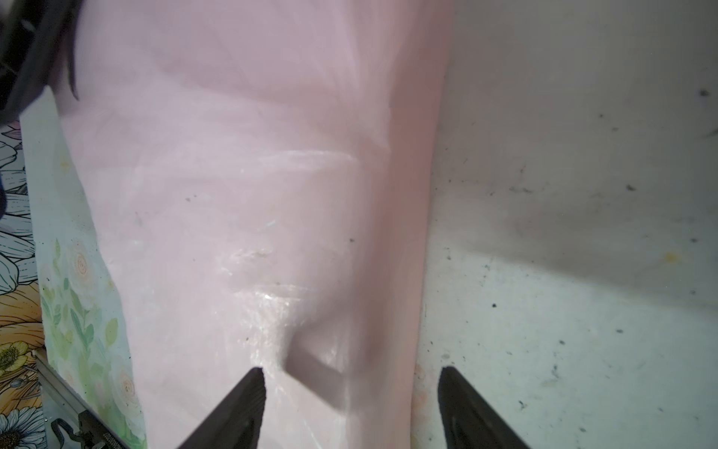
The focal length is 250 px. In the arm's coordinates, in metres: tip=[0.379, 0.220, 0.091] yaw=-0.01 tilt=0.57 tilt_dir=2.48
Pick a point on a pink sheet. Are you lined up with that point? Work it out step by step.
Pink sheet: at (250, 124)
Going straight down, the gripper lands at: (404, 305)
Gap right in the picture ≈ -0.029 m
Gap up in the picture ≈ 0.087 m
Picture right, in the arm's axes = (cos(yaw), sin(yaw)) = (cos(-0.01), sin(-0.01)) = (1.000, -0.010)
Picture up, in the arm's axes = (-sin(yaw), cos(yaw)) = (0.010, 1.000)
Move = gap right × picture right + gap up × picture up = -0.029 × (1.000, -0.010) + 0.087 × (0.010, 1.000) = (-0.028, 0.087) m
Target = tip + move = (0.379, 0.220) + (-0.028, 0.087) = (0.351, 0.307) m
Distance to move = √((-0.028)² + 0.087²) = 0.091 m
Lined up (within 0.02 m)? 0.091 ≥ 0.02, so no
